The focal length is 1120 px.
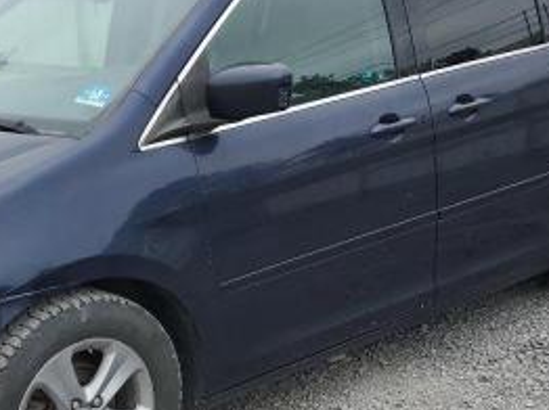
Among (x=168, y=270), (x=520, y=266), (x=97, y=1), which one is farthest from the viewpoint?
(x=520, y=266)

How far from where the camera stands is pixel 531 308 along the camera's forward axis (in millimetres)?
5206

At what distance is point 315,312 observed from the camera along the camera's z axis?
3.84 m

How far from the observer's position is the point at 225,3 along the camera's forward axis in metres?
3.67

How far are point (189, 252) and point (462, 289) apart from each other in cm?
146

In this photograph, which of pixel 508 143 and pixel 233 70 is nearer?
pixel 233 70

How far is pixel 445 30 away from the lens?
4361mm

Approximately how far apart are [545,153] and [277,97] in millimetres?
1632

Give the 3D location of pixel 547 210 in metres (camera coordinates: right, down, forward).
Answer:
(1.13, 0.02, 4.80)

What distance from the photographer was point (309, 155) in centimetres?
374

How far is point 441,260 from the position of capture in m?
4.29

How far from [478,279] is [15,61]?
1.99m

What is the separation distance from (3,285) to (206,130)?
869mm

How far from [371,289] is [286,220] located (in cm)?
53

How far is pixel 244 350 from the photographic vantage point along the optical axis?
364 centimetres

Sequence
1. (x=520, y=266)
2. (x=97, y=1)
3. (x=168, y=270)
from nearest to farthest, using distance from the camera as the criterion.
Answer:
(x=168, y=270) < (x=97, y=1) < (x=520, y=266)

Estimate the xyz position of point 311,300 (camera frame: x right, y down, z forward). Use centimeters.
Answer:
(12, 32, 381)

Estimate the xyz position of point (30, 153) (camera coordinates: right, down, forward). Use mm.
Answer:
(-719, -152, 3260)

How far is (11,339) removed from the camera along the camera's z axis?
3.00 meters

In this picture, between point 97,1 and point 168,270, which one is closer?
point 168,270

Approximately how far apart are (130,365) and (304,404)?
1.12 m

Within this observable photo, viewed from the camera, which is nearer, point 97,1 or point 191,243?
point 191,243

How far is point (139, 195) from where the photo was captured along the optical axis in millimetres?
3289
